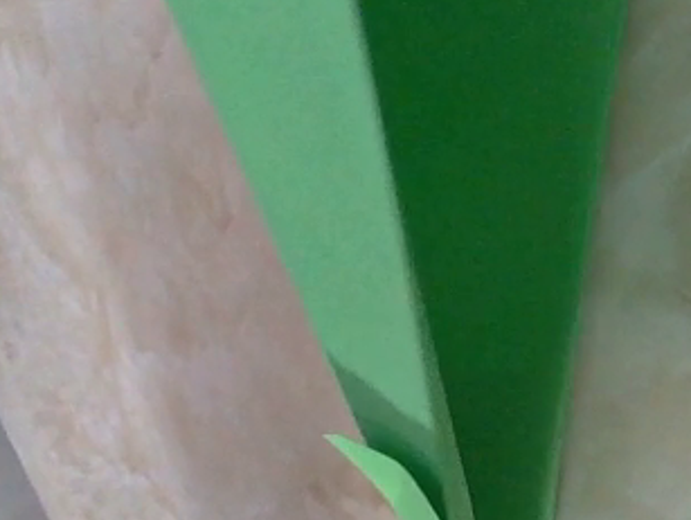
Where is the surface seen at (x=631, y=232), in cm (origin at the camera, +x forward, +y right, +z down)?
(12.2, 4.0, -0.4)

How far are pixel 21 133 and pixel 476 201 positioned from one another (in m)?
0.264

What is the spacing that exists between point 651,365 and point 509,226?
0.097ft

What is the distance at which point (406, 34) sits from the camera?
0.127m

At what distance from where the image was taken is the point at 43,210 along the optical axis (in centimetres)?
36.6

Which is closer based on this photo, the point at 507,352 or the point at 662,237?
the point at 662,237

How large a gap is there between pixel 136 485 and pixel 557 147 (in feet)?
1.078

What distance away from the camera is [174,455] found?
1.113 feet

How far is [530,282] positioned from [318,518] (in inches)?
5.45

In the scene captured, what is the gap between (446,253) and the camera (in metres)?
0.137

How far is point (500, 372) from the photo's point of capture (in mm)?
141

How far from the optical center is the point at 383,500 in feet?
0.693

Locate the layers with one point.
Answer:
(489, 138)

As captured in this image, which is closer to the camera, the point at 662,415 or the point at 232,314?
the point at 662,415

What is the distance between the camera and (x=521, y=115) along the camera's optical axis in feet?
0.403

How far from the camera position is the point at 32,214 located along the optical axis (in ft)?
1.246

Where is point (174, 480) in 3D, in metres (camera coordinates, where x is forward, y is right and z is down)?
(0.352, -0.066, 0.087)

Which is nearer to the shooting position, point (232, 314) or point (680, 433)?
point (680, 433)
